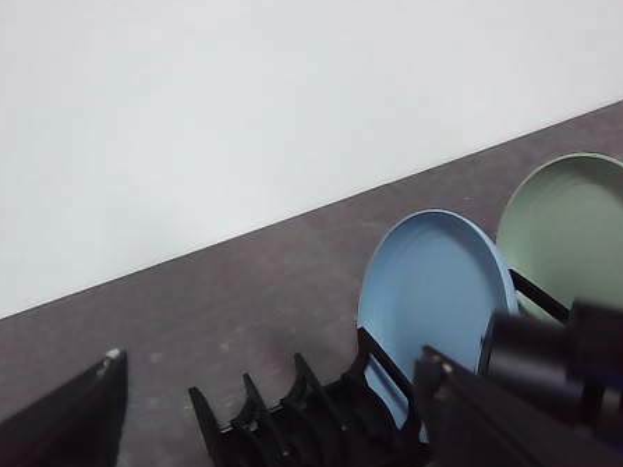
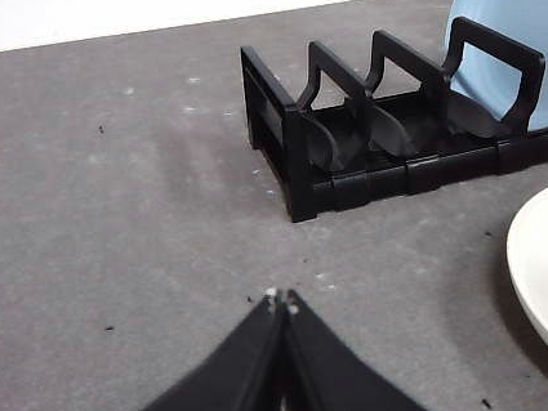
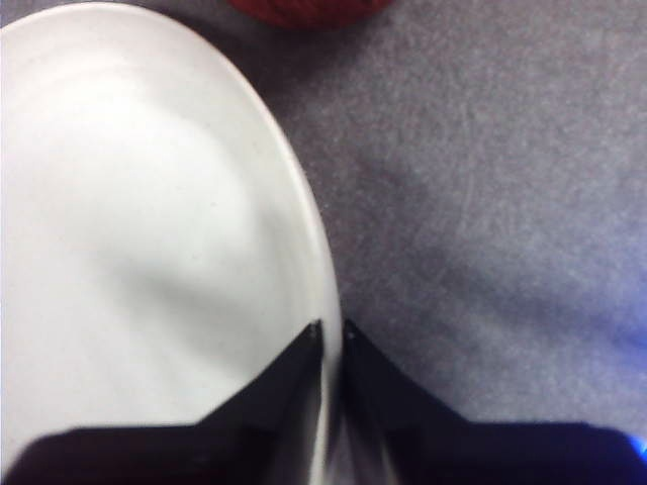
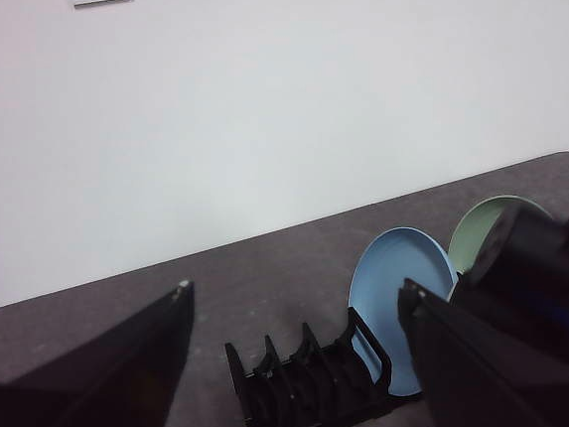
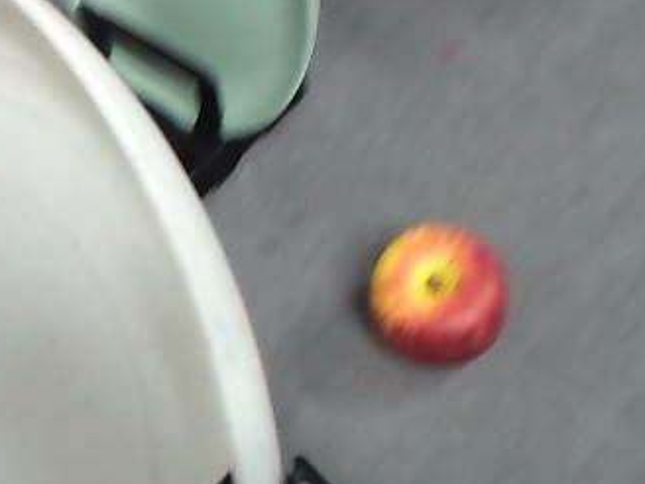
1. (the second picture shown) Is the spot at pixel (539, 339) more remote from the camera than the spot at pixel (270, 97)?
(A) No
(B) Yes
A
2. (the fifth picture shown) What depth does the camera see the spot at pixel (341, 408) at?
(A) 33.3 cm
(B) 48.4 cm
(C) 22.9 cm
B
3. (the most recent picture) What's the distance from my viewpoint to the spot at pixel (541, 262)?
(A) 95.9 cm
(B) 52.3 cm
B
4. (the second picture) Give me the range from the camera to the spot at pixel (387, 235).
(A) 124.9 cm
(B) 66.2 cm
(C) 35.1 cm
C
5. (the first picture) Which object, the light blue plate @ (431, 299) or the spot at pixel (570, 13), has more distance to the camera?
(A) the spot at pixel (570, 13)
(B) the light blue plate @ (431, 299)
A
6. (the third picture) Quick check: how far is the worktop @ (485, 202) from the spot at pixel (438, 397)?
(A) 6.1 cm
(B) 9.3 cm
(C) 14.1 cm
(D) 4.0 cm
A
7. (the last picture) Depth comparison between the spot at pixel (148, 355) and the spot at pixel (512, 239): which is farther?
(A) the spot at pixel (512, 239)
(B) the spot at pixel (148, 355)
A
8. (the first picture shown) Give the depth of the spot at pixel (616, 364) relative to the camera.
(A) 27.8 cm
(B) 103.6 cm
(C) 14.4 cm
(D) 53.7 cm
A
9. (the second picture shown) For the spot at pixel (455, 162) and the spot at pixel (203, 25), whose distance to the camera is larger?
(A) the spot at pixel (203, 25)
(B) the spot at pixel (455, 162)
A
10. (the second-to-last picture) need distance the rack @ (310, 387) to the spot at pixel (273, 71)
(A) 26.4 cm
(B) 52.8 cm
B
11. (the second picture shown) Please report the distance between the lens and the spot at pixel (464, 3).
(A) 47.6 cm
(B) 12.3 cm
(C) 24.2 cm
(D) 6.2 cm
A
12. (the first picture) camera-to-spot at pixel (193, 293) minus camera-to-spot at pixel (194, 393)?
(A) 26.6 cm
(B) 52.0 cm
A
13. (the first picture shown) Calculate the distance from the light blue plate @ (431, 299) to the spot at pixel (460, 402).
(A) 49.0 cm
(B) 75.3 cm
A
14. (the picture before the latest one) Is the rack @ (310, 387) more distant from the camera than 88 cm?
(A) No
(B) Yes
A
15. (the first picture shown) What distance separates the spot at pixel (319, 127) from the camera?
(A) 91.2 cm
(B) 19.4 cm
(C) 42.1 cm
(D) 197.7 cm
A
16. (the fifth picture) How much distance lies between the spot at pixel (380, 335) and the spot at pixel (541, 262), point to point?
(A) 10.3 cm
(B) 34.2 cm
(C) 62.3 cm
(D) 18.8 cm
A
